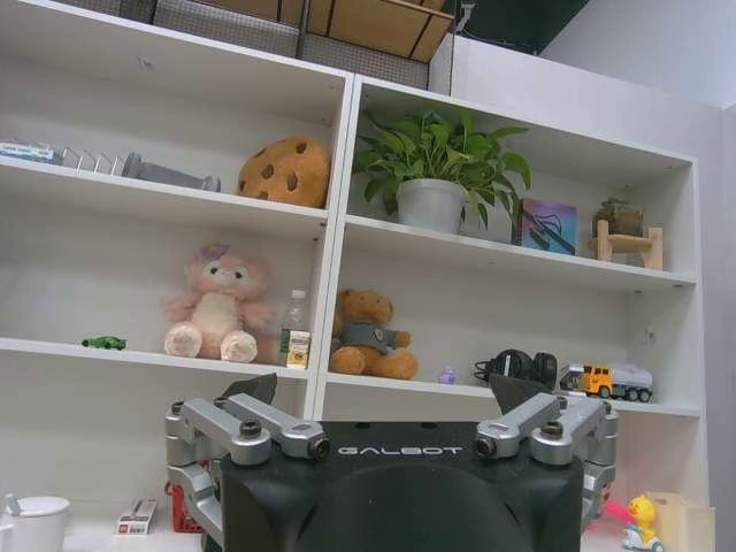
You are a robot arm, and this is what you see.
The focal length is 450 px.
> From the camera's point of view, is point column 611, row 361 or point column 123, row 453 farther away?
Point column 611, row 361 is deeper.
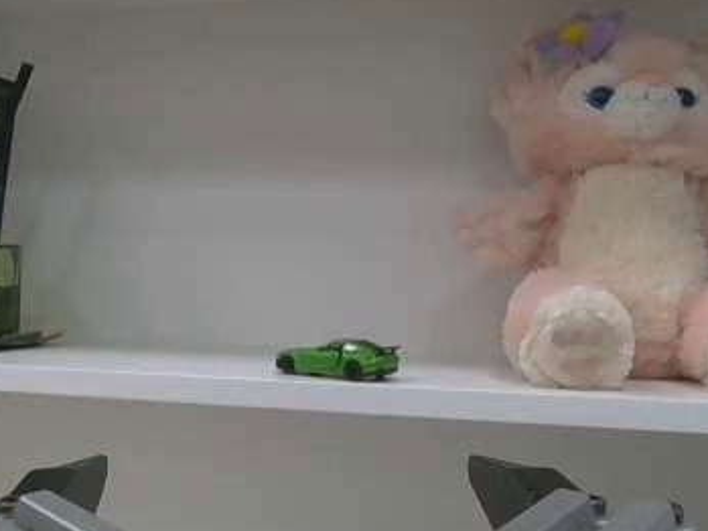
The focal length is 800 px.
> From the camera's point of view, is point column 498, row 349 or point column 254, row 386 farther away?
Point column 498, row 349 is deeper.
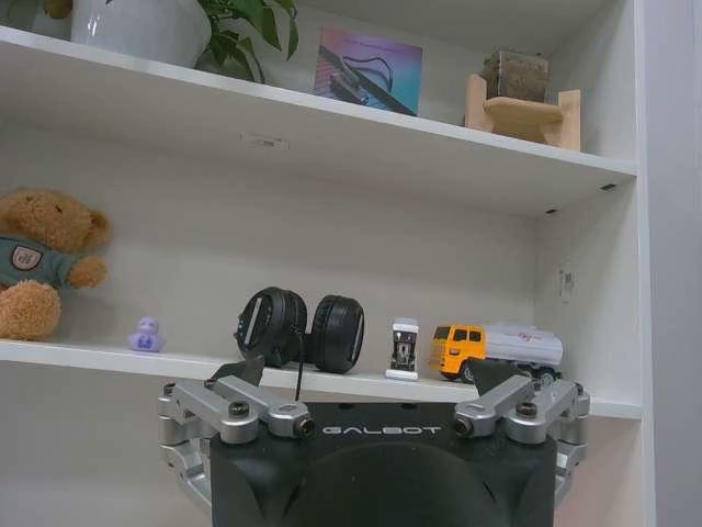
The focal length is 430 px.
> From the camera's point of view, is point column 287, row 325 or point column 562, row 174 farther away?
Point column 562, row 174 is deeper.
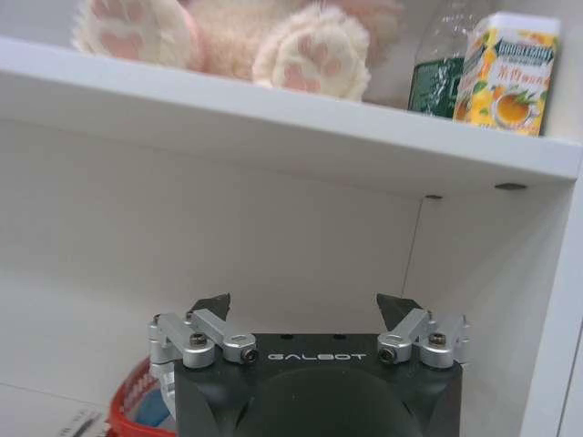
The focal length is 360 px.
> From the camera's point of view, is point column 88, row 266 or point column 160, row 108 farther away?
Point column 88, row 266 is deeper.
